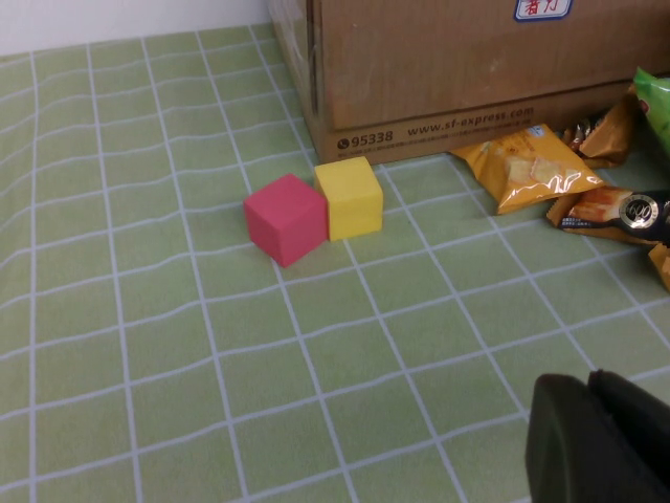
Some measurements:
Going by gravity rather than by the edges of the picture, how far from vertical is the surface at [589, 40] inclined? about 3°
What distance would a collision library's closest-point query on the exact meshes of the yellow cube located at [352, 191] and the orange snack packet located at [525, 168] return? about 3.0 inches
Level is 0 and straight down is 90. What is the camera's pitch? about 47°
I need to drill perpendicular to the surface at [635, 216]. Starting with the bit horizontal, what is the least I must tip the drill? about 67°
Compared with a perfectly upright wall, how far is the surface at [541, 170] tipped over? about 77°
